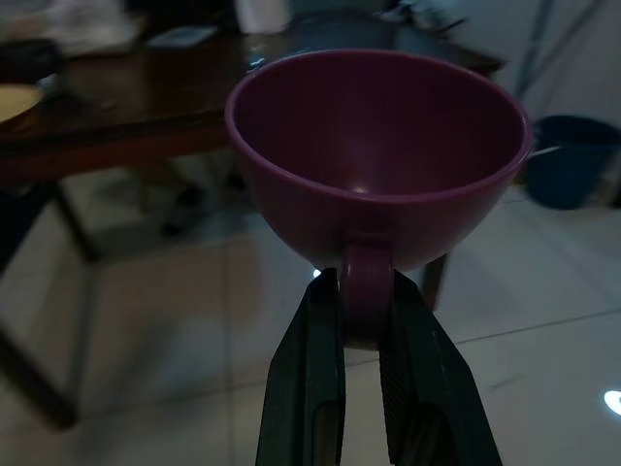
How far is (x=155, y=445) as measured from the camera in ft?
2.74

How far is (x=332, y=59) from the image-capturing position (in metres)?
0.14

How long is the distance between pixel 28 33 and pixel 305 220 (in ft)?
3.29

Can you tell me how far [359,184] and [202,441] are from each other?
0.85m

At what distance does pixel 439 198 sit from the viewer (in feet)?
0.27

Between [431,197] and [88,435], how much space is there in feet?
3.39

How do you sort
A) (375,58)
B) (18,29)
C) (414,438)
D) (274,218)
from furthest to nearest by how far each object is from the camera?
(18,29) → (375,58) → (274,218) → (414,438)

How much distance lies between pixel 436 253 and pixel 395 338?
0.04 metres

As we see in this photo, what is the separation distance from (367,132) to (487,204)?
0.252 ft

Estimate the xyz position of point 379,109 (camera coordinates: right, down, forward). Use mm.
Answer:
(27, -48, 155)

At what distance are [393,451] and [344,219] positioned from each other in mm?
48

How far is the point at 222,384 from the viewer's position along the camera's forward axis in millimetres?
931

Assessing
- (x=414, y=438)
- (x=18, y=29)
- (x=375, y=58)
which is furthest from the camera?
(x=18, y=29)

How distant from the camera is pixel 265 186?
96 mm

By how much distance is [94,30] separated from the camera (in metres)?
0.83

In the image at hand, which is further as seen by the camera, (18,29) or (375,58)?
(18,29)

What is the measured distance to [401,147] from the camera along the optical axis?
0.521 feet

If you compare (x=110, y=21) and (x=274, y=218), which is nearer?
(x=274, y=218)

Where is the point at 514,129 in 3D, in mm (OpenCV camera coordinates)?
(56, -28, 108)

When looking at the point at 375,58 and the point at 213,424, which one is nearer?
the point at 375,58

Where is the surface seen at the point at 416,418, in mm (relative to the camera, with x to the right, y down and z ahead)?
(18, 33, 68)

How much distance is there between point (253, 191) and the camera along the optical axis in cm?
10.6

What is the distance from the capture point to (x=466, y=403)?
0.07m
